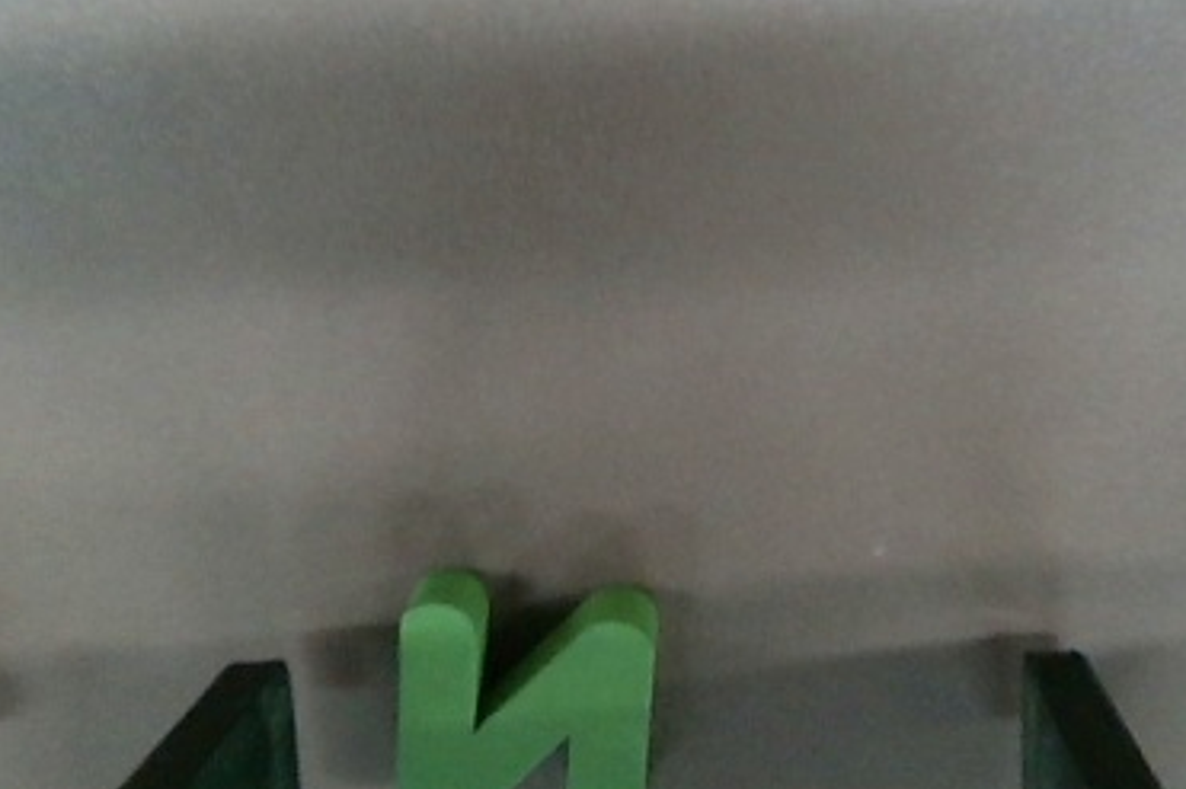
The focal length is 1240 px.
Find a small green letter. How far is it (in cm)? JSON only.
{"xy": [583, 688], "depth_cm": 14.1}
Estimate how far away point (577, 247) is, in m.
0.138
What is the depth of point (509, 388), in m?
0.142
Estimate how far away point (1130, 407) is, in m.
0.140
